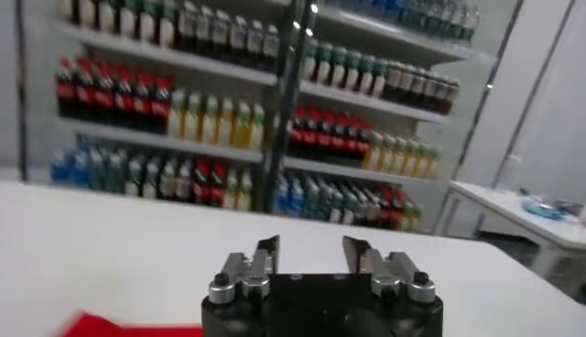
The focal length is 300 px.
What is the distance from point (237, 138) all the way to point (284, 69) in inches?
14.96

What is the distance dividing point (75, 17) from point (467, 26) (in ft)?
5.720

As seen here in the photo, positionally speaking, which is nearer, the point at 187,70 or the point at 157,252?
the point at 157,252

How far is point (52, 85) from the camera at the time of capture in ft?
3.928

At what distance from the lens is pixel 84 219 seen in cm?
49.4

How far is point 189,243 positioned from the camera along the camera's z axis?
0.500 meters

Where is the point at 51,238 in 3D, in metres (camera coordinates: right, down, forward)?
(-0.349, 0.094, 0.432)

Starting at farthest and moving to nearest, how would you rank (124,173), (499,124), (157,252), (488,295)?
(499,124) → (124,173) → (488,295) → (157,252)

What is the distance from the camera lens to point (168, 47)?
4.099ft

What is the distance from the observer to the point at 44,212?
1.585 feet

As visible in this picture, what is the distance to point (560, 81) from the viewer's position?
230.0 centimetres

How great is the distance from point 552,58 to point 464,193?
1.623 meters

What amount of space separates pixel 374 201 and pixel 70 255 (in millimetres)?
1429

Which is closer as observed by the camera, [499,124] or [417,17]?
[417,17]

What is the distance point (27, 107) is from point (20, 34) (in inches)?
9.83

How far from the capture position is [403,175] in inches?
64.22

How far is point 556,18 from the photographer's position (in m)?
2.130

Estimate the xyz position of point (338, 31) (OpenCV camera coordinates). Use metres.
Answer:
(0.220, -0.690, 1.466)

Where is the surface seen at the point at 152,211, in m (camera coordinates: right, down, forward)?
(-0.265, 0.071, 0.566)

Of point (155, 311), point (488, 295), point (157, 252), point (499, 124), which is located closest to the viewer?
point (155, 311)

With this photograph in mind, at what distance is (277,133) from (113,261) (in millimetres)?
970

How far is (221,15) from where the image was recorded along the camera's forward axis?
126.1 centimetres

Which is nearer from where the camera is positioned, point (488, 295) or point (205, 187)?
point (488, 295)
